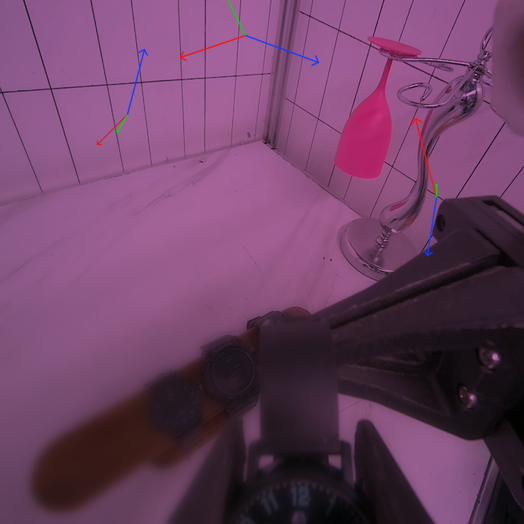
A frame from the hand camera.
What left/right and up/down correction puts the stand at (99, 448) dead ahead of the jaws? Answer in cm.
13.7 cm to the left, 12.3 cm down

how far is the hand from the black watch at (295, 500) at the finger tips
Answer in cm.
roughly 3.0 cm

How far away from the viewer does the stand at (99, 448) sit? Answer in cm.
roughly 21.7 cm

